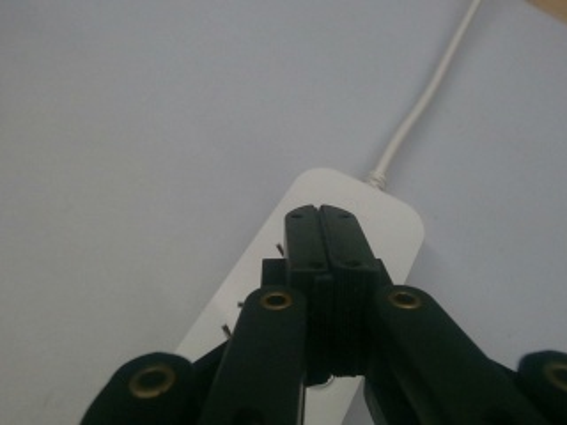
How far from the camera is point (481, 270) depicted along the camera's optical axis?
0.673 feet

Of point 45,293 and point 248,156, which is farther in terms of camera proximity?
point 248,156

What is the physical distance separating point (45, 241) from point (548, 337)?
260mm

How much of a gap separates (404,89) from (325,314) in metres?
0.235

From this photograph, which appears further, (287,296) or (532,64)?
(532,64)

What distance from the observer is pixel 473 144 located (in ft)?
0.816

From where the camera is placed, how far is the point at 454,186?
23.1 cm

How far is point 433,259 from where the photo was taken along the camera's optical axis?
207 millimetres

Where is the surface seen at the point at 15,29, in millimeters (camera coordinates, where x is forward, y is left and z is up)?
(287, 204, 140)

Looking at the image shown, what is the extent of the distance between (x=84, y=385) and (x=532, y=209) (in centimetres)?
25.3

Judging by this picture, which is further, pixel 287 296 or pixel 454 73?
pixel 454 73

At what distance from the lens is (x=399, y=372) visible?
0.196 ft

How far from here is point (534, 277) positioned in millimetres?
205

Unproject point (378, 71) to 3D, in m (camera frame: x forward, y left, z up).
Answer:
(0.280, -0.068, 0.102)

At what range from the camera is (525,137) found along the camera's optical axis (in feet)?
0.835

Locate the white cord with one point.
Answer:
(420, 107)

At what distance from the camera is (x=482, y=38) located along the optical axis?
0.303m

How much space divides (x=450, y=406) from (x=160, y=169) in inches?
8.24
